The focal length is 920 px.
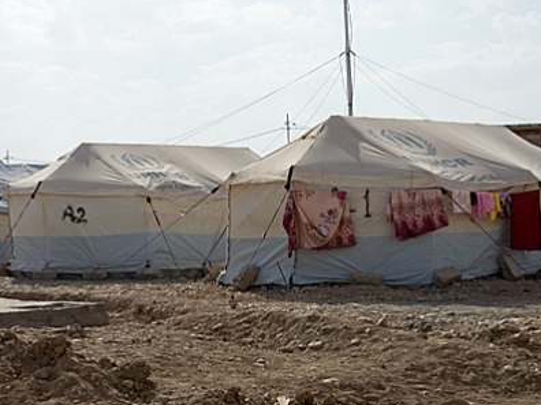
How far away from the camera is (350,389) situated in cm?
782

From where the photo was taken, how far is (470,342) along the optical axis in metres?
9.35

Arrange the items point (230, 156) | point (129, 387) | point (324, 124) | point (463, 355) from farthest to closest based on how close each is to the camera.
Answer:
point (230, 156), point (324, 124), point (463, 355), point (129, 387)

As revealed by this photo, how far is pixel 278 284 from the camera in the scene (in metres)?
15.4

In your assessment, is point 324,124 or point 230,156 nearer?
point 324,124

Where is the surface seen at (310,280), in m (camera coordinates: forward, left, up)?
(15.08, -0.66, -1.27)

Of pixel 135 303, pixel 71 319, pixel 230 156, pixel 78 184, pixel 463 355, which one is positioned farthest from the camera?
pixel 230 156

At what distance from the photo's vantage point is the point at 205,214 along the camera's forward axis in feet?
68.7

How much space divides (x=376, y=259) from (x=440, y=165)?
223 centimetres

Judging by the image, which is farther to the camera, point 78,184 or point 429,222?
point 78,184

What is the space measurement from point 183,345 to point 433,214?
21.3ft

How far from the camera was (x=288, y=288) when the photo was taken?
49.1 ft

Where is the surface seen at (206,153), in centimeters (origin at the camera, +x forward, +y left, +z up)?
(2330, 160, 124)

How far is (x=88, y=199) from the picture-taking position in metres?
20.2

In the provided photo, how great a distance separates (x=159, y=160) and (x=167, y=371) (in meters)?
13.9

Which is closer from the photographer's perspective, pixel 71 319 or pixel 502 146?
pixel 71 319

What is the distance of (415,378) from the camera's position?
8360 mm

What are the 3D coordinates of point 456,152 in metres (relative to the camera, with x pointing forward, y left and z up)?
(17.07, -3.44, 0.93)

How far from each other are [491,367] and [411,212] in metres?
6.58

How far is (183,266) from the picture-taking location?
2042cm

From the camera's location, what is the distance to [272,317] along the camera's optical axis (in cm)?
1119

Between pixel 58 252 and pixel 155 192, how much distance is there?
2.51 m

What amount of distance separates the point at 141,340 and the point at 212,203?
11027mm
